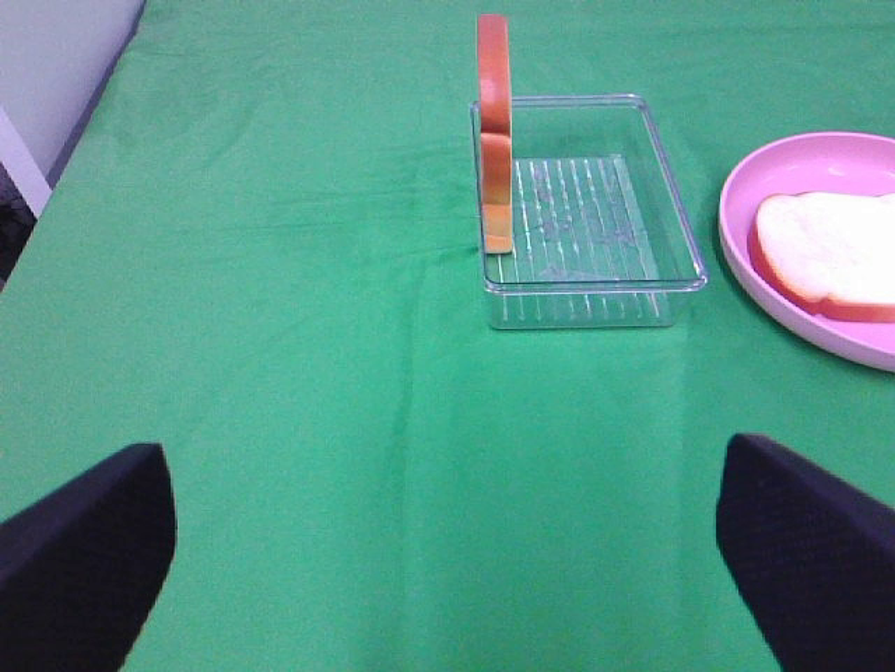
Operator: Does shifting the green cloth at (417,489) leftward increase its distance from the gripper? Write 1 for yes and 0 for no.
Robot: 1
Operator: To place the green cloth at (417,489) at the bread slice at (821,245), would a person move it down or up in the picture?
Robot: up
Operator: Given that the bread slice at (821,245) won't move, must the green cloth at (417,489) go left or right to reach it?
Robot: right
